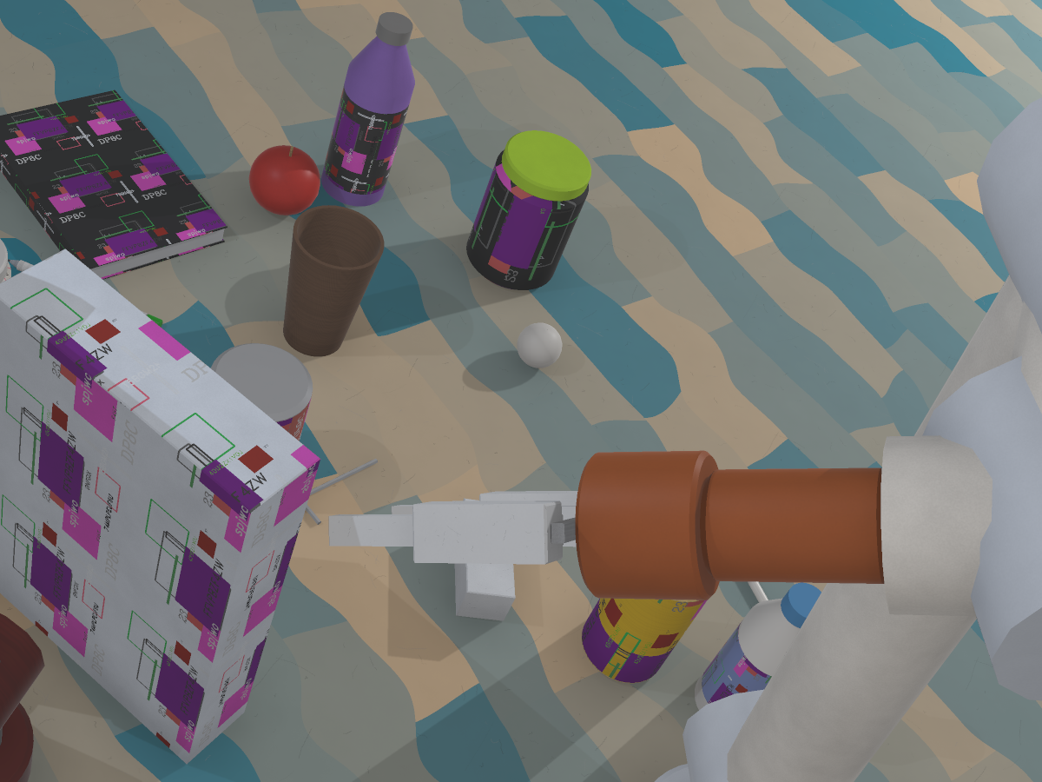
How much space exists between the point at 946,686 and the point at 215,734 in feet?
1.938

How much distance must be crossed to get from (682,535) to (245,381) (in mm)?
516

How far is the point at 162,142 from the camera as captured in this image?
4.321ft

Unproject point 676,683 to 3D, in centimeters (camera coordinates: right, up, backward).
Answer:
(11.9, -22.3, -108.8)

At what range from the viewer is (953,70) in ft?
6.025

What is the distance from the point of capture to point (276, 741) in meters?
0.963

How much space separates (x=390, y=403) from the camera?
1189mm

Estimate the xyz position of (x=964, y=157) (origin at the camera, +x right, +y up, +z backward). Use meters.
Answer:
(0.530, 0.279, -1.705)

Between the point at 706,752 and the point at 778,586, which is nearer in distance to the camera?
the point at 706,752

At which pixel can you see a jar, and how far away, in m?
(529, 210), 1.247 m

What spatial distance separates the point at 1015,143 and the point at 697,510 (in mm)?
193

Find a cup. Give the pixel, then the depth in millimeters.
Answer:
(324, 285), 1126 millimeters

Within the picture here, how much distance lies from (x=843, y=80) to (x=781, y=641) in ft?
3.125

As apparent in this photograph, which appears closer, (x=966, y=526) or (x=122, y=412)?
(x=966, y=526)

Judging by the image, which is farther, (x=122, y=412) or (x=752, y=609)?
(x=752, y=609)

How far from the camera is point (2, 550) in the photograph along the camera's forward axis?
3.076 ft

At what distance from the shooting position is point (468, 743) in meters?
1.003

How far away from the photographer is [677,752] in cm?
104.8

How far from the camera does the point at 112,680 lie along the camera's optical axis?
0.937 metres
